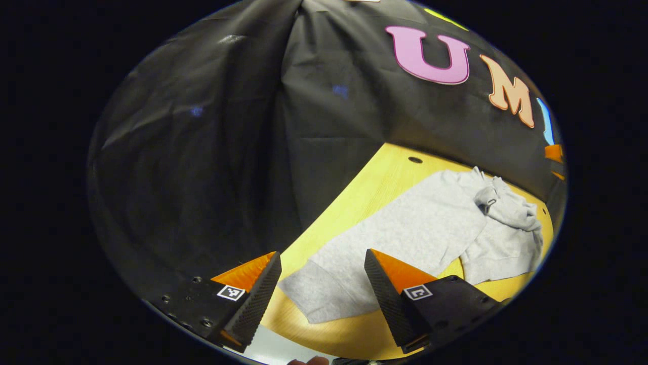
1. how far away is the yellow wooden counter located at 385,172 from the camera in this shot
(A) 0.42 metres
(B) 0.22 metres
A
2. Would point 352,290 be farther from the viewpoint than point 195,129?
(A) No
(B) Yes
A
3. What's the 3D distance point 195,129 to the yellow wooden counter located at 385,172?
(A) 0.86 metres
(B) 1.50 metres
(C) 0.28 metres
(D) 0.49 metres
D
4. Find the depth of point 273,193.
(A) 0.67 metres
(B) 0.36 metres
A
